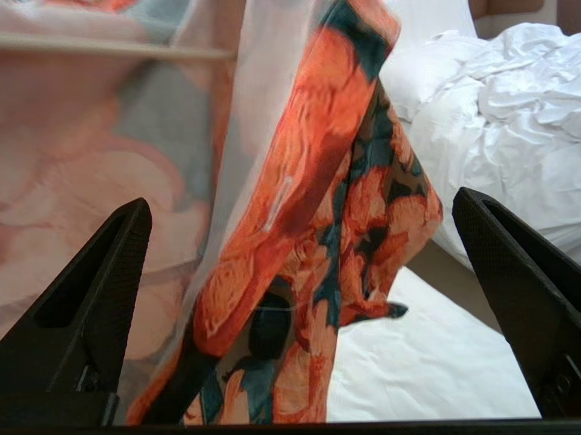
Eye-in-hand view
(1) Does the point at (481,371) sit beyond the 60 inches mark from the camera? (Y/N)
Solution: N.
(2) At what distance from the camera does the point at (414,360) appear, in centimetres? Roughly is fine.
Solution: 66 centimetres.
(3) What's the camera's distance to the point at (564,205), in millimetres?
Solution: 919 millimetres.
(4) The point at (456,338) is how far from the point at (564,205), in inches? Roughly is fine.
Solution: 19 inches.
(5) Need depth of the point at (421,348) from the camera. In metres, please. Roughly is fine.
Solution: 0.67 metres.
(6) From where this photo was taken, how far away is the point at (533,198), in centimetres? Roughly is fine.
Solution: 97 centimetres.
